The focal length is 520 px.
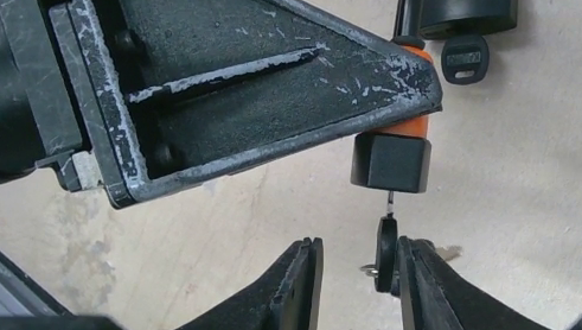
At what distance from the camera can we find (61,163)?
13.2 cm

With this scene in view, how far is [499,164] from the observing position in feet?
0.893

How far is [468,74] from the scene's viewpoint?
0.269 m

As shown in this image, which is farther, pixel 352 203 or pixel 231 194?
pixel 231 194

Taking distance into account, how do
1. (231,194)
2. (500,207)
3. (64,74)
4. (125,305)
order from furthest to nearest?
(125,305), (231,194), (500,207), (64,74)

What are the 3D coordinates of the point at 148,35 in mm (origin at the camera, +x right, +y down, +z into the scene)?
(-37, -34, 141)

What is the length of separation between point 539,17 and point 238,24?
0.195 meters

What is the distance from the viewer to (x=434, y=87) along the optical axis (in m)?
0.134

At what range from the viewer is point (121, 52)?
5.20 inches

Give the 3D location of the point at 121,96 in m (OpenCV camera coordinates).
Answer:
(-0.038, -0.016, 0.125)

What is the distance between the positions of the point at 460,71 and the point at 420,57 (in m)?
0.147

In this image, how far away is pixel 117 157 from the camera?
126 millimetres

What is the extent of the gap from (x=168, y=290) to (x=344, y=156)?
7.92 inches

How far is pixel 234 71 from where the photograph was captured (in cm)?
13.2

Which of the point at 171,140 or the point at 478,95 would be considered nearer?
the point at 171,140

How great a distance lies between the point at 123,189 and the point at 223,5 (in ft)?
0.175

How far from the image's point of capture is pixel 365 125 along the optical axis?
135mm

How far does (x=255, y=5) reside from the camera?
0.138m

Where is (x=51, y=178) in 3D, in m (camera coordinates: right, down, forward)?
(-0.238, 0.013, 0.557)

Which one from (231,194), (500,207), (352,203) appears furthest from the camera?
(231,194)

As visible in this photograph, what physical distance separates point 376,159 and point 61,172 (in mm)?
79

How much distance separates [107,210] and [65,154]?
384mm
